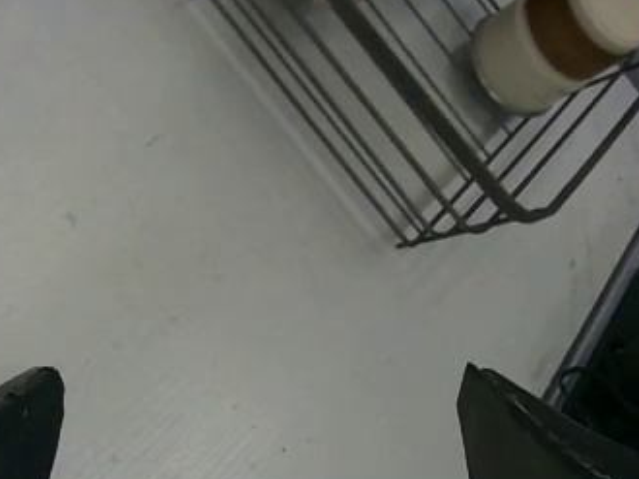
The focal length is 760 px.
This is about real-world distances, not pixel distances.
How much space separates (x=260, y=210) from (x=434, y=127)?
4.36 inches

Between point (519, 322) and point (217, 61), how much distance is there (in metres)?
0.251

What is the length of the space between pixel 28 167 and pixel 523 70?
30.7 centimetres

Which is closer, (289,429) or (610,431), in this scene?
(289,429)

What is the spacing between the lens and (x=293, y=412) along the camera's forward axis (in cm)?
38.4

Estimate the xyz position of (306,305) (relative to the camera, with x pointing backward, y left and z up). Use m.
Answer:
(-0.410, 0.007, -0.036)

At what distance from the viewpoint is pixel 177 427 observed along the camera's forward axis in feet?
1.145

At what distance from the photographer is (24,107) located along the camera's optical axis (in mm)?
360

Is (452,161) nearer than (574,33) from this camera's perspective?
No

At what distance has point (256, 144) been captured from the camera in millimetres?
426

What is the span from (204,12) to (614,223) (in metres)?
0.346

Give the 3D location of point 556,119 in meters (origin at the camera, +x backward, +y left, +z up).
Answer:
(-0.581, -0.178, 0.089)

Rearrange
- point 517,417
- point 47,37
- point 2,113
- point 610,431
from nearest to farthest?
point 517,417 → point 2,113 → point 47,37 → point 610,431

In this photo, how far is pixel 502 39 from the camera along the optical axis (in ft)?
1.615

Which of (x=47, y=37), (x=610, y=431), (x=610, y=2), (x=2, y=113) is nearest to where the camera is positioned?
(x=2, y=113)

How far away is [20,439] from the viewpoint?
0.125m

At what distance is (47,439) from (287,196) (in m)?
0.296

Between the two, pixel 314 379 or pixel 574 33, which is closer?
pixel 314 379

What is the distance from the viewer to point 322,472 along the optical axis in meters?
0.382

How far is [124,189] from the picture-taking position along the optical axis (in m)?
0.375

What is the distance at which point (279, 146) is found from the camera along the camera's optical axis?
43.4 centimetres

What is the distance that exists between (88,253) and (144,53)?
0.387 ft

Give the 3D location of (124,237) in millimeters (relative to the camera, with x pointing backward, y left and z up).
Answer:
(-366, 95, 1)
